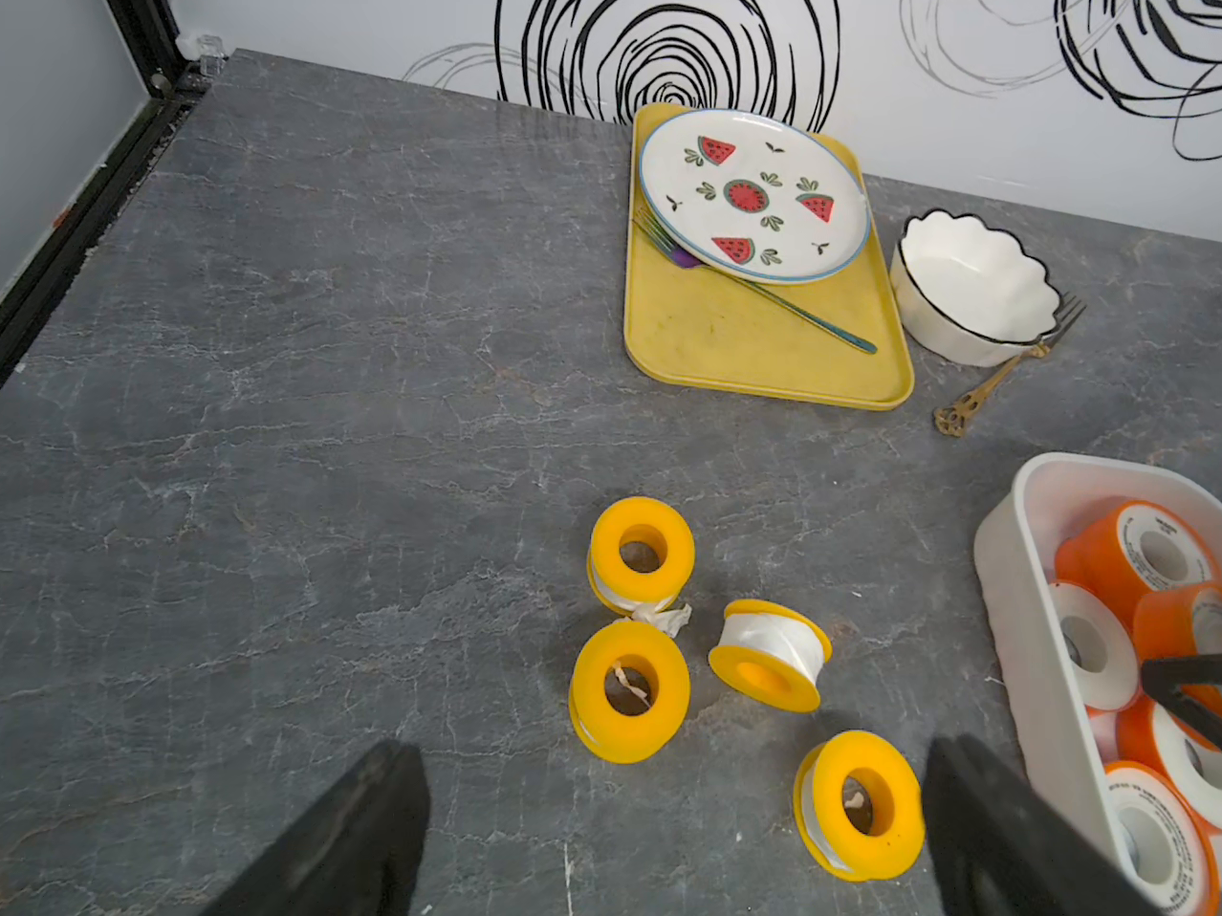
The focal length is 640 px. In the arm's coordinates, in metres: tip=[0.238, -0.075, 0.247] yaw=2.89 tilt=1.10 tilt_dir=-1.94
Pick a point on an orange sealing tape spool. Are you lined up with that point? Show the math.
Orange sealing tape spool: pixel (1199, 627)
Going straight down, the gripper lands at: (552, 850)
Error right in the picture ~ 0.306 m
Error up in the picture ~ 0.085 m
Picture right, in the arm's axes = (cos(yaw), sin(yaw)) = (cos(2.89), sin(2.89)) = (-0.969, 0.249)
Picture up, in the arm's axes = (-sin(yaw), cos(yaw)) = (-0.249, -0.969)
Move = error right * picture right + error up * picture up = 0.306 * (-0.969, 0.249) + 0.085 * (-0.249, -0.969) = (-0.318, -0.006) m
New position = tip + move = (0.238, -0.075) + (-0.318, -0.006) = (-0.080, -0.081) m
Length of the move = sqrt((-0.318)**2 + (-0.006)**2) = 0.318 m
Lined up (within 0.02 m)? 0.318 >= 0.02, so no
